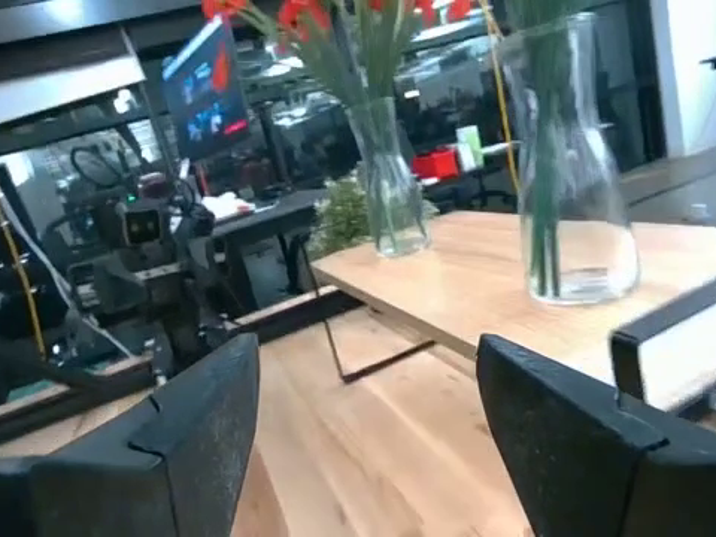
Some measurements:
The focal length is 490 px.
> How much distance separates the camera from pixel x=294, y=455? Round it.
Depth: 45 cm.
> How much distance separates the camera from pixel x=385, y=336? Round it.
Depth: 66 cm.
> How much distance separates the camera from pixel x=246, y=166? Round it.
Depth: 158 cm.
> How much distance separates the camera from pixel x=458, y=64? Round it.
Depth: 345 cm.
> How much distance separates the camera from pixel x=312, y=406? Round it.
Depth: 54 cm.
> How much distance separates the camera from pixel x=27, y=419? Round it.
Depth: 66 cm.
